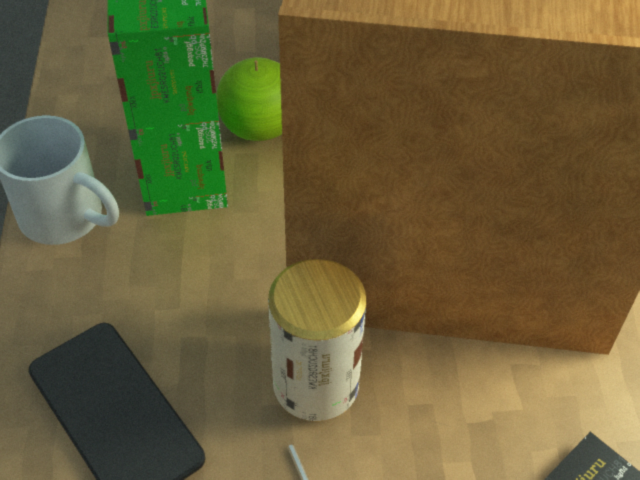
In reality, the can located at x=316, y=338 is 62 millimetres wide.
The mug located at x=58, y=194 lies at a distance from the phone located at x=115, y=410 of about 186 millimetres.
Of the two, the can located at x=316, y=338 and the mug located at x=58, y=194, the one nearest the camera is the can.
The estimated depth of the phone located at x=115, y=410 from the camera is 693 millimetres.
The distance from the camera to the box located at x=169, y=102 comes out to 721 millimetres.
